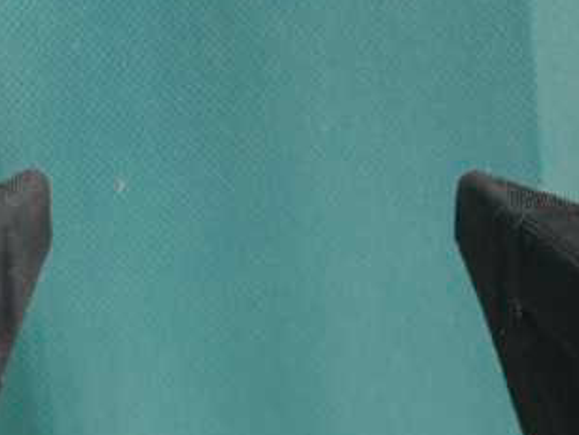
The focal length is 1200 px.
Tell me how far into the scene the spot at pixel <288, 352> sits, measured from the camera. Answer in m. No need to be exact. 0.24 meters.
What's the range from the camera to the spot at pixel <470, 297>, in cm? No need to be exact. 25 centimeters.
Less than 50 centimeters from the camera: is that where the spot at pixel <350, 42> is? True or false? True.
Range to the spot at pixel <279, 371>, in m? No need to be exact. 0.24 meters.
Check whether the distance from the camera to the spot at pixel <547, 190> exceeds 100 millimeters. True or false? True.
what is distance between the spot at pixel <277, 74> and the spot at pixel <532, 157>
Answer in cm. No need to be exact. 5 centimeters.
